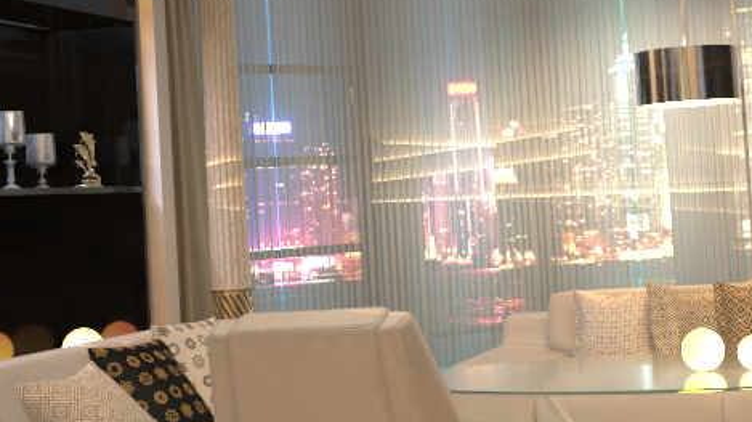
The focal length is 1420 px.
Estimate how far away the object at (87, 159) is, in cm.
753.2
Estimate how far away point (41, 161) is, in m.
7.478
